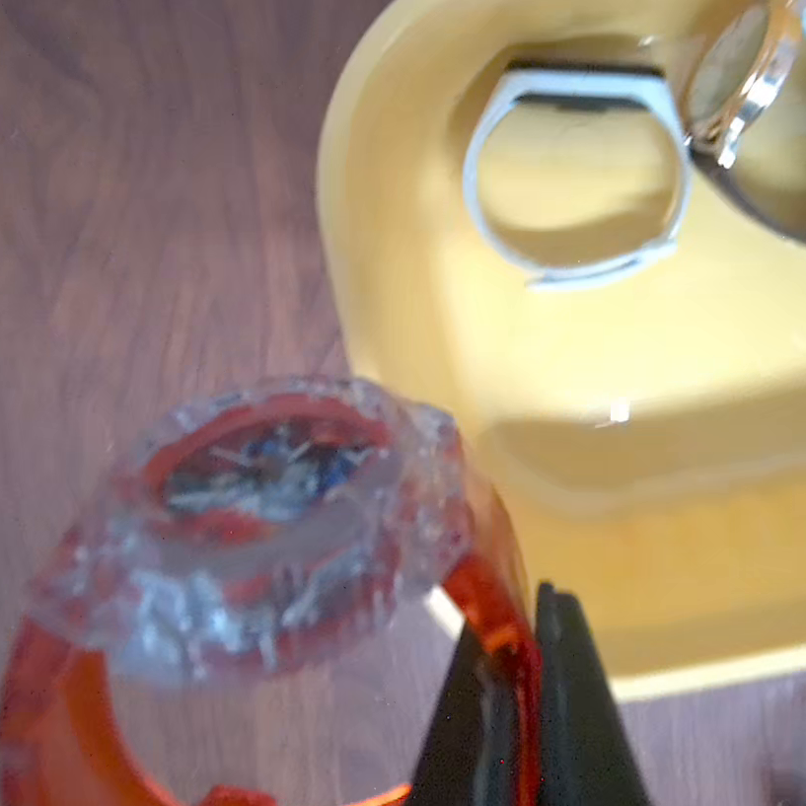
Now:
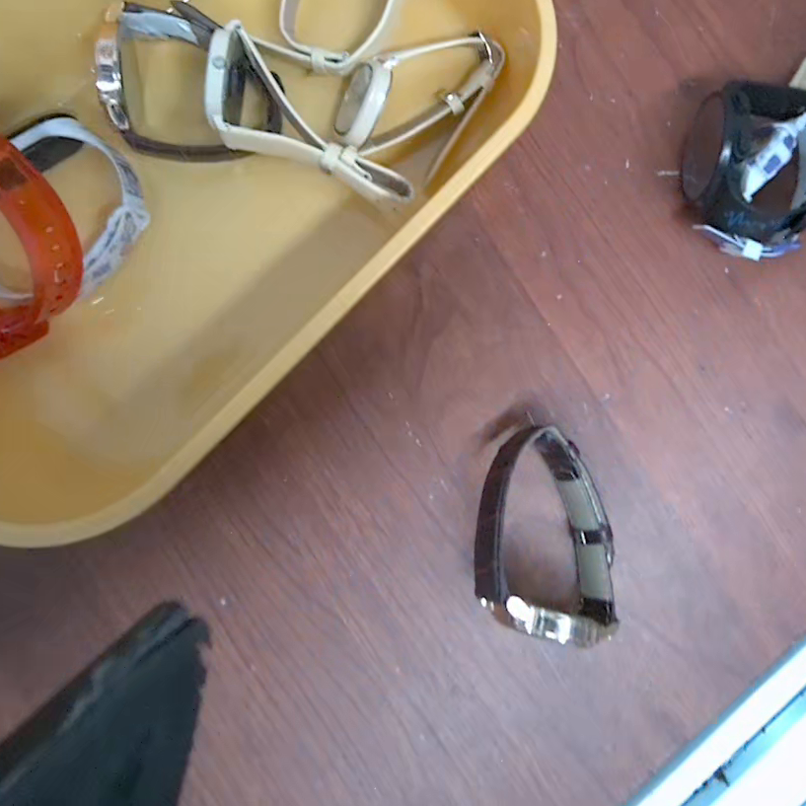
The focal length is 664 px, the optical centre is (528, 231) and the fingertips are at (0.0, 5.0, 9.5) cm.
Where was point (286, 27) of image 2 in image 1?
out of view
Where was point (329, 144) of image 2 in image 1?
out of view
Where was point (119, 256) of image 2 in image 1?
[623, 275]
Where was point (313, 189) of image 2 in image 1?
out of view
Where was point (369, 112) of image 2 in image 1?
out of view
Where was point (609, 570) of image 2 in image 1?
out of view
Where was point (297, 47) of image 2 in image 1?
out of view
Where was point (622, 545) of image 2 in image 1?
out of view
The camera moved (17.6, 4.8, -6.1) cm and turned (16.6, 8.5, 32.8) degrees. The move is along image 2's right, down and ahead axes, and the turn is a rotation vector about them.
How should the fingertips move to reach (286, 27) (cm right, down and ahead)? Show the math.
In image 1: out of view, so can't triangulate
Depth ≈ 27.6 cm
Right of the camera ≈ -10.1 cm
Down from the camera ≈ -8.0 cm
From the fingertips = (right, down, depth) − fingertips = (-10.1, -8.0, 27.6) − (0.0, 5.0, 9.5) = (-10.1, -13.0, 18.1) cm
If I closed now, would that point be between the fingertips? no
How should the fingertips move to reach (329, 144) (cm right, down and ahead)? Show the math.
In image 1: out of view, so can't triangulate
Depth ≈ 25.0 cm
Right of the camera ≈ -7.5 cm
Down from the camera ≈ -3.1 cm
From the fingertips = (right, down, depth) − fingertips = (-7.5, -3.1, 25.0) − (0.0, 5.0, 9.5) = (-7.5, -8.1, 15.5) cm
If I closed now, would that point be between the fingertips? no
